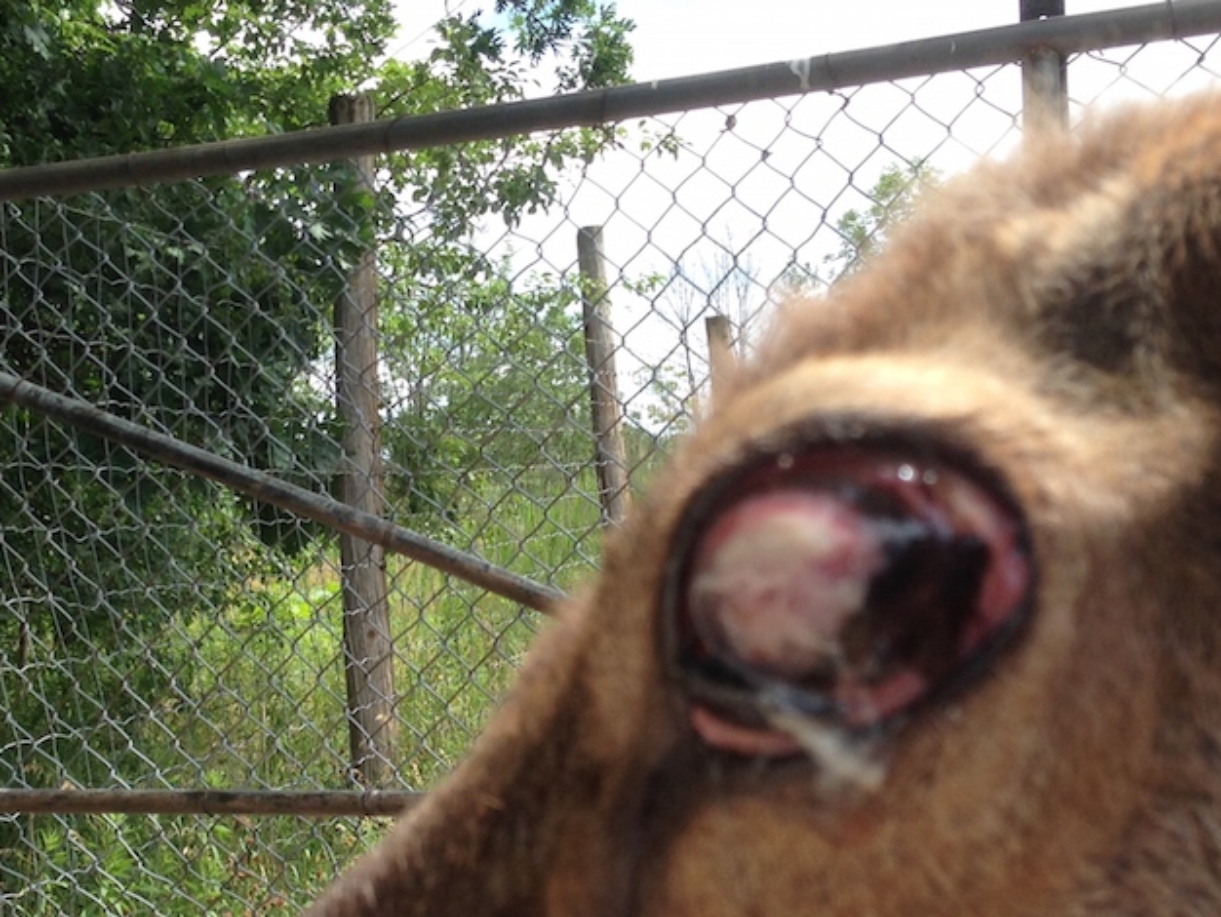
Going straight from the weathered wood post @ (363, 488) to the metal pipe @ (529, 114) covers 39 in.
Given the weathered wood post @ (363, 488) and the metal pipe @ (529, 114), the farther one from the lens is the weathered wood post.
